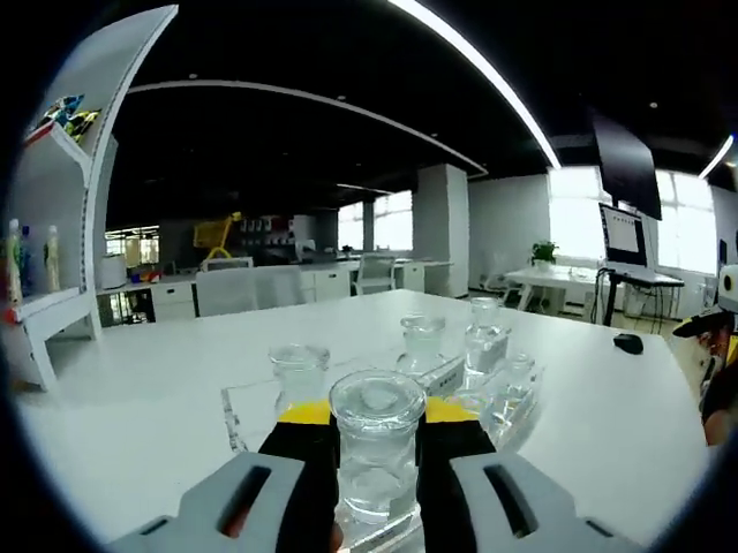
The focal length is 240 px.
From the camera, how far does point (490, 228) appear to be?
4881 millimetres

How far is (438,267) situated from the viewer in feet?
13.939

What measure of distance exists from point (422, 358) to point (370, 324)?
50.3 cm

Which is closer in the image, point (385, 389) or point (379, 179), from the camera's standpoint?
point (385, 389)

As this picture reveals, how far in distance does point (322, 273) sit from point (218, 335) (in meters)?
1.885

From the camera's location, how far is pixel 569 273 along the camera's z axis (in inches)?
80.60

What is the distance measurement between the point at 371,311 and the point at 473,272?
4977 mm

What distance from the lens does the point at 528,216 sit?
13.658ft

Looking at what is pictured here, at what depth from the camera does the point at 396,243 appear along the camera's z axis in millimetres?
5446

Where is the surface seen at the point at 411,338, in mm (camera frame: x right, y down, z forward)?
(28, 48, 198)

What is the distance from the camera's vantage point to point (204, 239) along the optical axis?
1.894 m

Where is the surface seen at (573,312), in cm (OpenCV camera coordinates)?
(304.2, 49.5, 284.5)

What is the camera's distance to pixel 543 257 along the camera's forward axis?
2.325 metres

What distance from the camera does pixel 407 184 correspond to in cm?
493.8

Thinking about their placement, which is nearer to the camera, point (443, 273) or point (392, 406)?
point (392, 406)

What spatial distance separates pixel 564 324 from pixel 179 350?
1066 millimetres

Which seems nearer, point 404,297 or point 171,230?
point 404,297

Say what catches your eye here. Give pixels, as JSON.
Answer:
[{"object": "clear reagent bottle", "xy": [377, 442]}, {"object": "rack", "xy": [251, 414]}]
